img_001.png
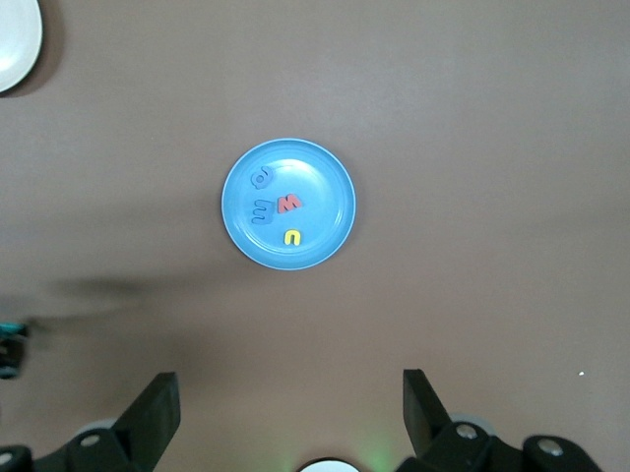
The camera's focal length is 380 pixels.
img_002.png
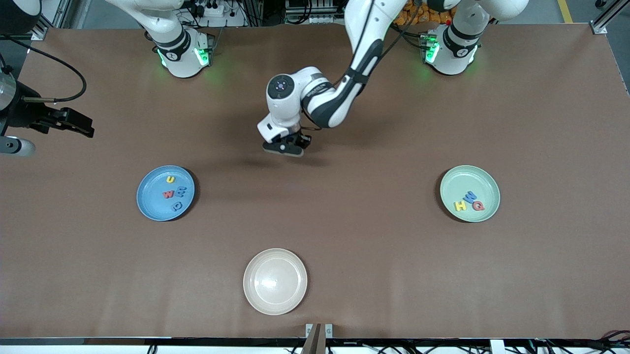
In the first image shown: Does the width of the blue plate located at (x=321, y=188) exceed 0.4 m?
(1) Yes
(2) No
(2) No
